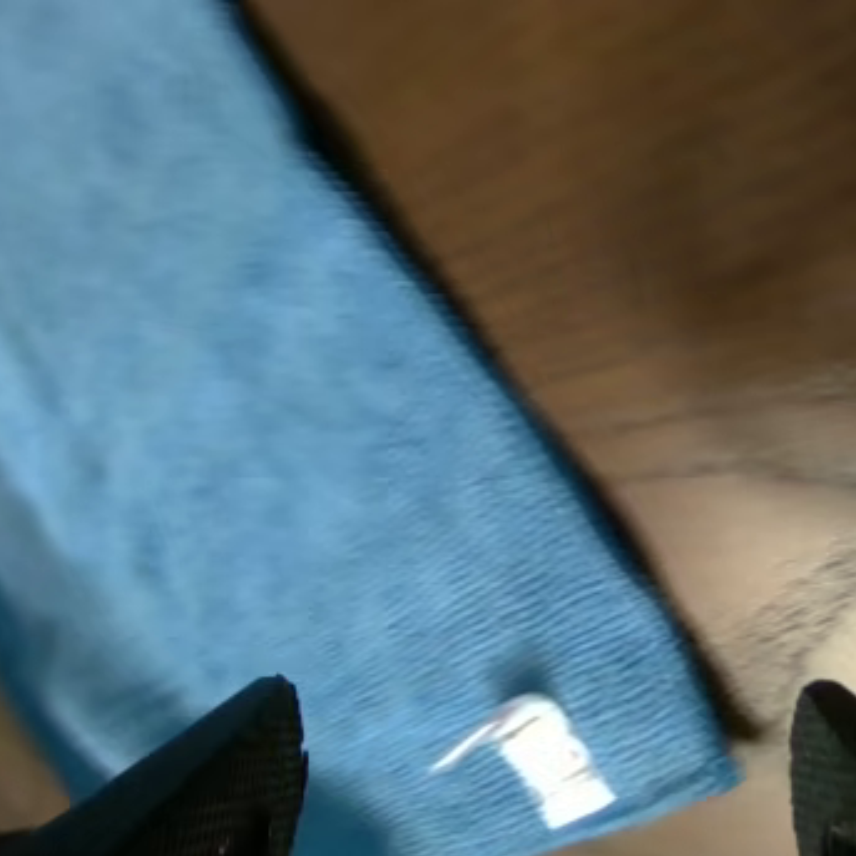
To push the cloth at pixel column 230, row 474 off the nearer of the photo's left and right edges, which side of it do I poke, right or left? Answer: Right
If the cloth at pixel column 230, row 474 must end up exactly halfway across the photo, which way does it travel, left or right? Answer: Right
